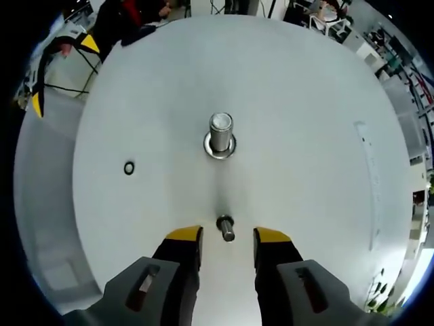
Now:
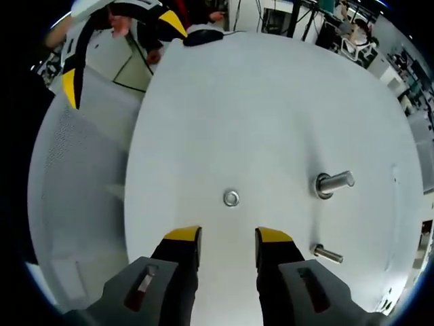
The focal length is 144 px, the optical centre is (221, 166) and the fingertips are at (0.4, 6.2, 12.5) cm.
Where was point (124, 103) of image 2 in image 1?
[72, 108]
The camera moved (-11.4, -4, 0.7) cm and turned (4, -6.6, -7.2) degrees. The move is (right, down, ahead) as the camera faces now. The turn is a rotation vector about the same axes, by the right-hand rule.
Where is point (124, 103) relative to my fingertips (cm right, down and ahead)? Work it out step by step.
Match in image 1: (72, 108)
Lens distortion: too large to triangulate
Depth ≈ 19.9 cm
Right of the camera ≈ -17.7 cm
Down from the camera ≈ -11.3 cm
Offset = (right, down, depth) − fingertips = (-17.7, -11.3, 19.9) − (0.4, 6.2, 12.5) = (-18.1, -17.5, 7.4) cm
Is that point where the fingertips would close? no
